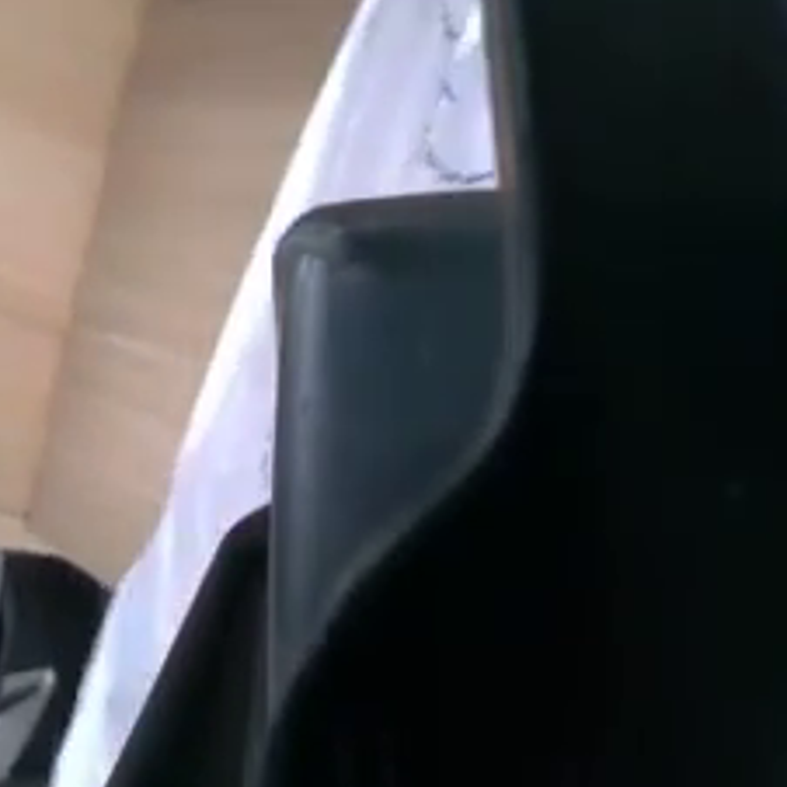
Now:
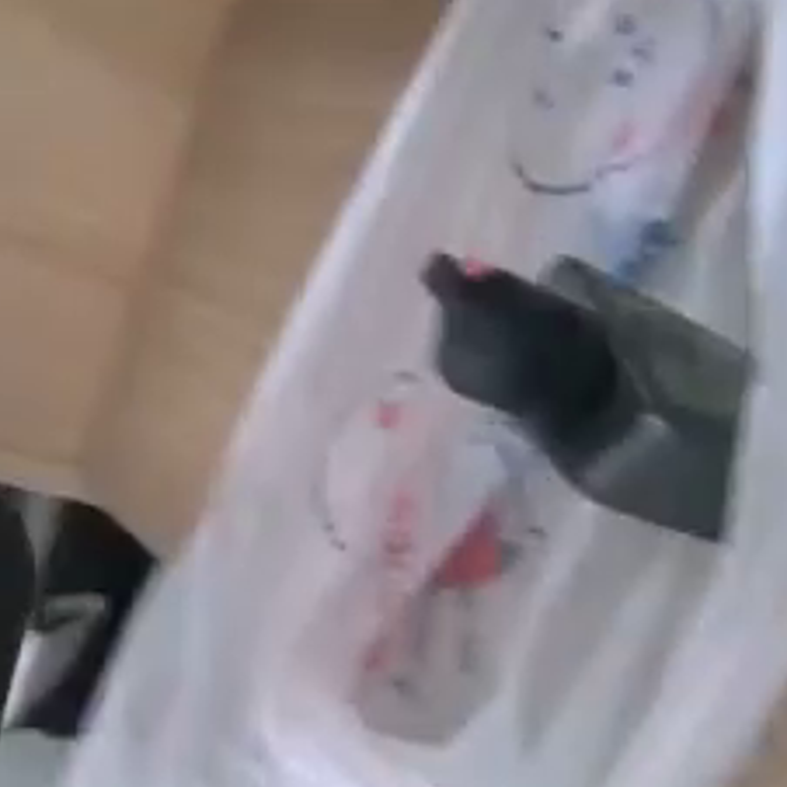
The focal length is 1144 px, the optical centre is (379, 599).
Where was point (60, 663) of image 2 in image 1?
[18, 740]
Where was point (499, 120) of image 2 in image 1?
[403, 117]
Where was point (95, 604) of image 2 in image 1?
[48, 677]
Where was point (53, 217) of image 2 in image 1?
out of view
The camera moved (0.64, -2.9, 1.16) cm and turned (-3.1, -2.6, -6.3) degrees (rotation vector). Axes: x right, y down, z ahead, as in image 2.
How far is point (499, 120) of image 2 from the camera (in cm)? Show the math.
Same point in image 1: (403, 117)
Lens distortion: small
Corrected for the turn = (403, 117) rotated by (3.1, 2.6, 6.3) degrees = (514, 49)
Disparity in y = 49 - 120 = -71 px
Pixels from centre = 49 - 599 = -550 px
Depth = (focal length · move down - pixels from centre · move ahead) / disparity = (1144 · (-2.9) - (-550) · 1.16) / (-71) = (-3317.6 - (-638)) / (-71) = -2679.6 / (-71) = 37.7 cm
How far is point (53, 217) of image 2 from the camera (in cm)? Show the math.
Same point in image 1: out of view, so can't triangulate
Depth ≈ 62.2 cm
